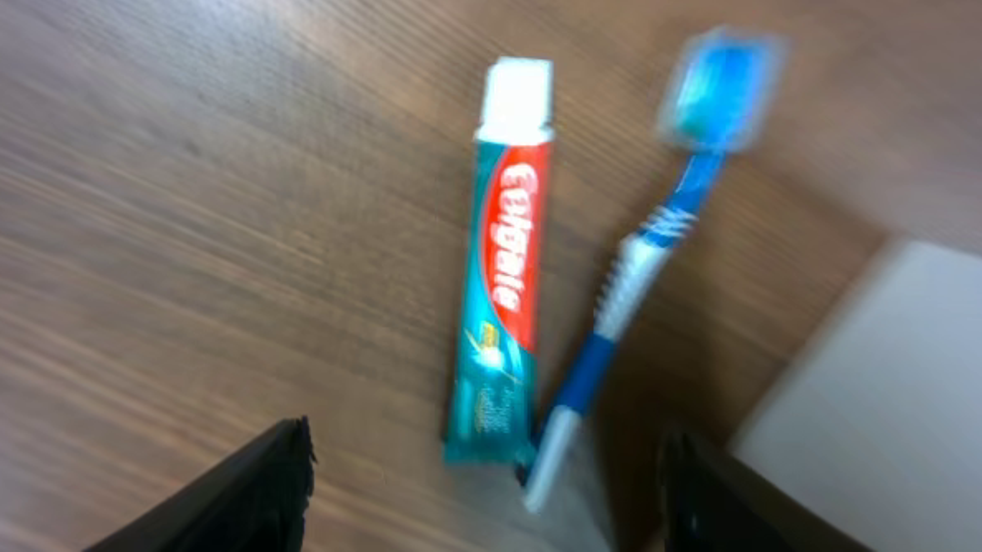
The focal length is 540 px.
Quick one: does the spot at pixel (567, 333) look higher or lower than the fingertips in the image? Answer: higher
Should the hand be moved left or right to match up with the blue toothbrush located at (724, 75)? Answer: right
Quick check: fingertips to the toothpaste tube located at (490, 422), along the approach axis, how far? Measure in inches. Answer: about 3.0 in
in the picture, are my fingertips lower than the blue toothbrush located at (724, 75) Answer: yes
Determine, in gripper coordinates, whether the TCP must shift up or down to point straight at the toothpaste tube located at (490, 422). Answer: down
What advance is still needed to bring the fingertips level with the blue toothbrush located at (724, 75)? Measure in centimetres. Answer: about 10.2 cm
